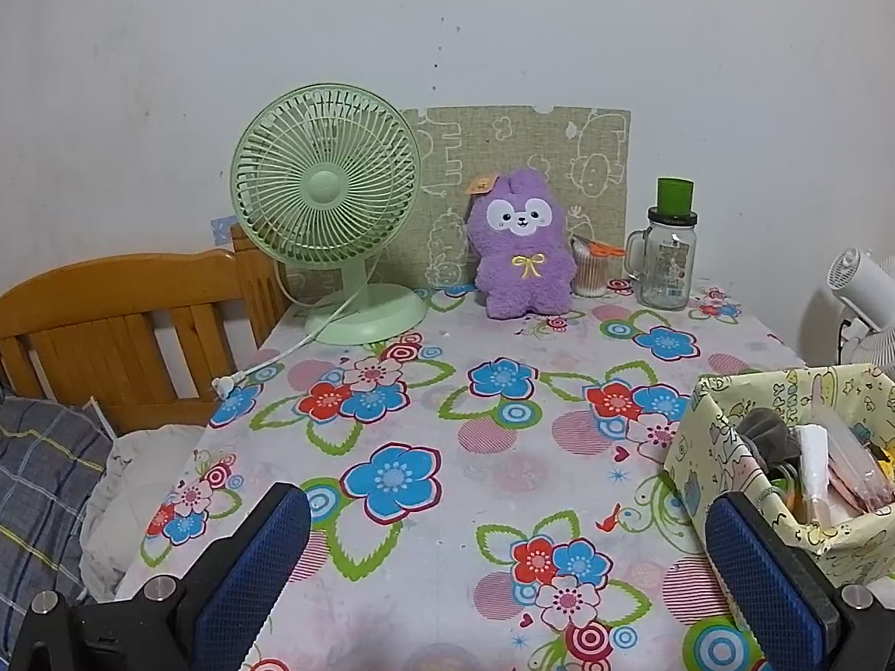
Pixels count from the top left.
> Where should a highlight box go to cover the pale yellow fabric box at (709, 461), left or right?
right
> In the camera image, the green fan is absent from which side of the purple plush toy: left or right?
right
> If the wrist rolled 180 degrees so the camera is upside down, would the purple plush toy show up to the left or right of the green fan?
left
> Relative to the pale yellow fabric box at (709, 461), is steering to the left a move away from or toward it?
away from
